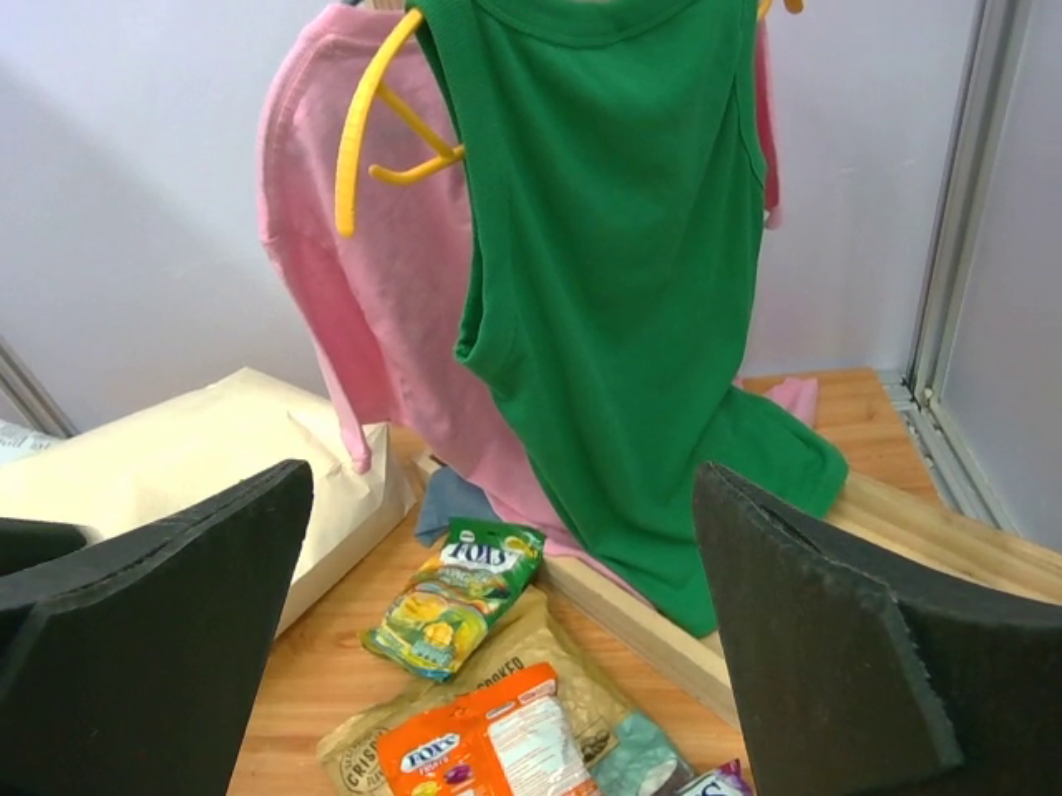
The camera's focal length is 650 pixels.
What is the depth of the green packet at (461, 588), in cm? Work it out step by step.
Actual span: about 15.2 cm
Opposite edges: (402, 663), (512, 525)
Span in pixels = sqrt((512 - 402)^2 + (663 - 525)^2) = 176 px
Distance = focal length * actual span / span in pixels = 650 * 15.2 / 176 = 56.1 cm
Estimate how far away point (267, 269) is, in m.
0.776
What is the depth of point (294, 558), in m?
0.141
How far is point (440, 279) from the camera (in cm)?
46.8
